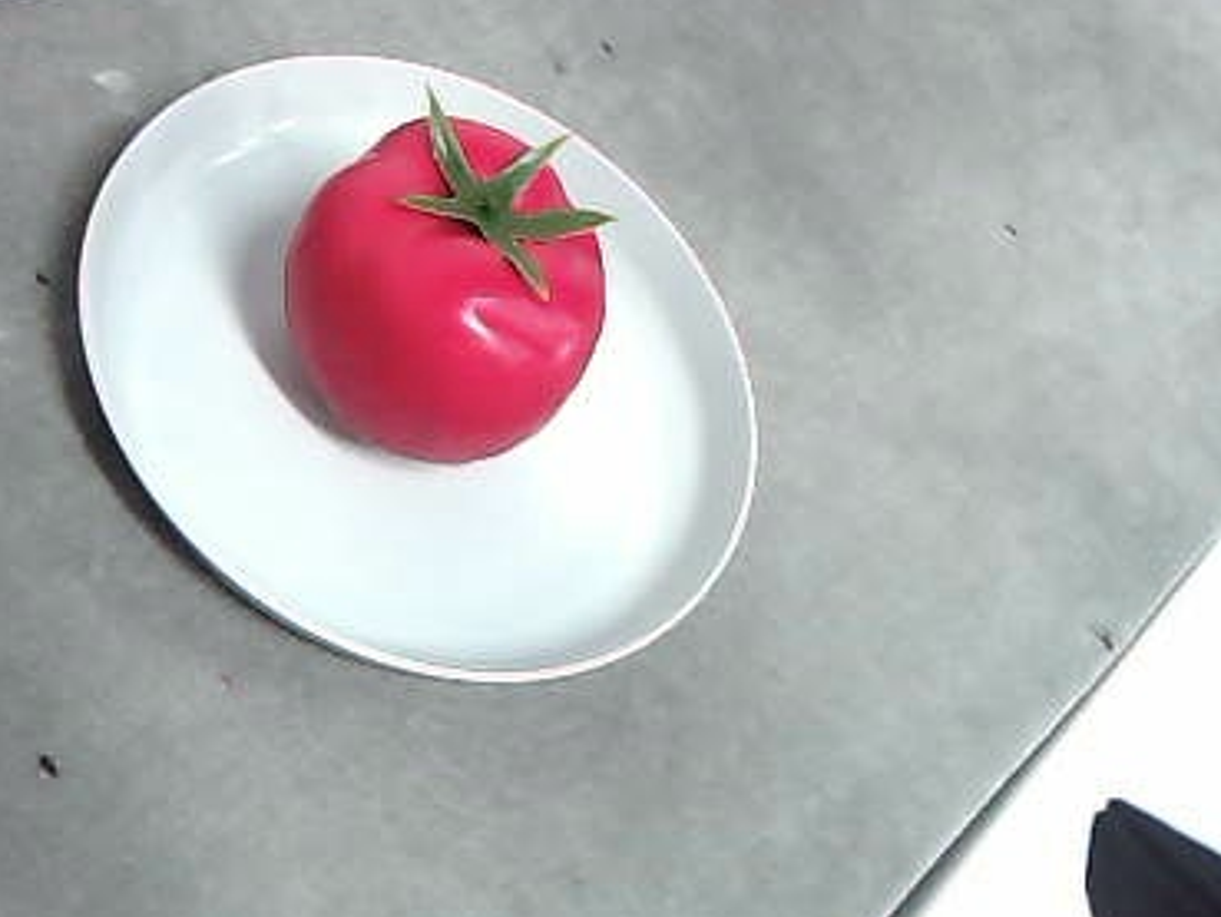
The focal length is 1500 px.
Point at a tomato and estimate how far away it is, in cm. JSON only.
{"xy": [441, 263], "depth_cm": 34.5}
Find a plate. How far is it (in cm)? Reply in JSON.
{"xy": [537, 561], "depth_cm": 39.2}
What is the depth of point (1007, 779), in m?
0.43
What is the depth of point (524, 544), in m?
0.39
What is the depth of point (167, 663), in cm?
34.1
